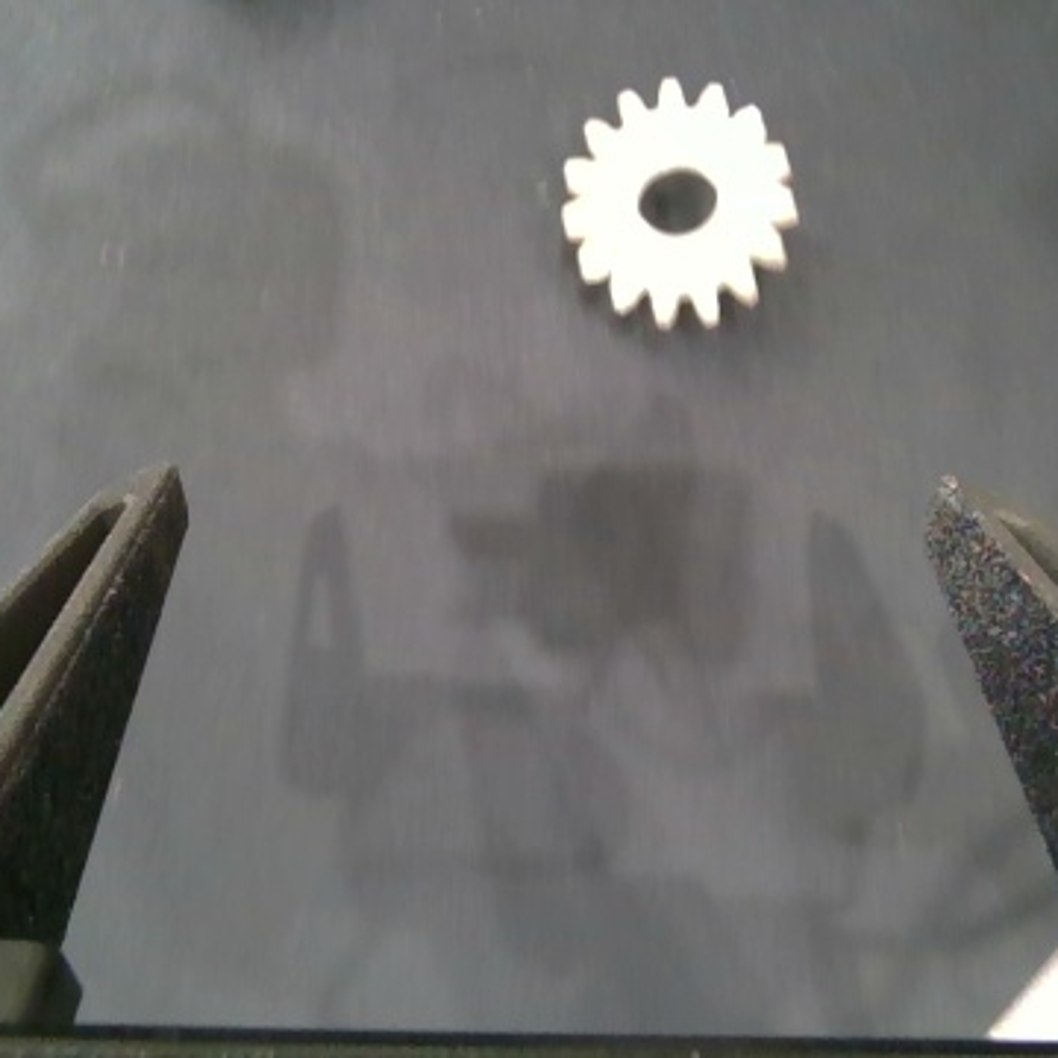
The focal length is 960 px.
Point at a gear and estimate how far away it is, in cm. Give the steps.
Position in the image: (683, 204)
Opposite edges: (678, 80), (678, 312)
Apparent span = 312 - 80 = 232 px
True span ≈ 4.2 cm
Distance = focal length * true span / apparent span = 960 * 4.2 / 232 = 17.4 cm
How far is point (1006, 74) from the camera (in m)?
0.194
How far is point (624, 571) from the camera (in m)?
0.201
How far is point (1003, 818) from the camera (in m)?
0.200
